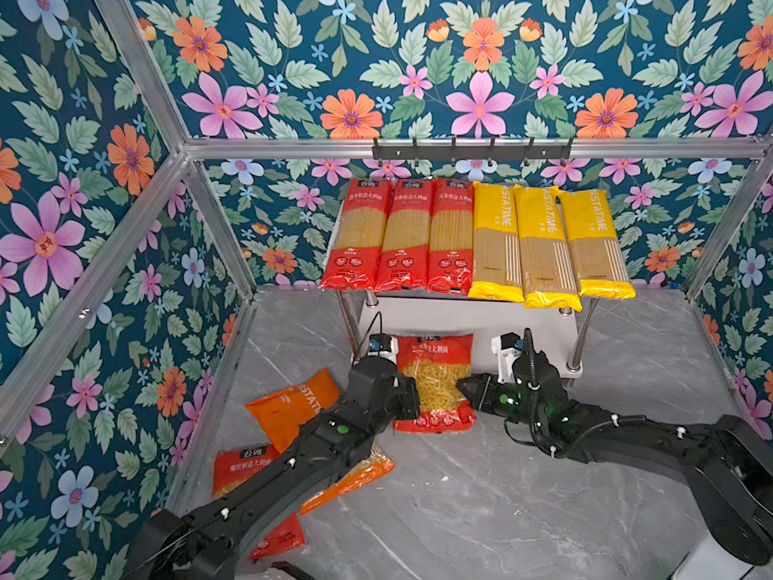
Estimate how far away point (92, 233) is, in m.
0.75
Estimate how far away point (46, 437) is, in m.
0.67
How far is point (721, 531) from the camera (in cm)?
49.5
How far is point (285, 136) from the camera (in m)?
0.94
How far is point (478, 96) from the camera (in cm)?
88.1
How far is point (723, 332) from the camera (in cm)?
114.5
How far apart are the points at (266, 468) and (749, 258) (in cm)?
107.9
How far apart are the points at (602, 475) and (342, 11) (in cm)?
95.4
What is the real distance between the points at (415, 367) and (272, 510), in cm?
40.4
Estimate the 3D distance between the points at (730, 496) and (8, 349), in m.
0.88
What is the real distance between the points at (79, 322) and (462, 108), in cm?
73.9
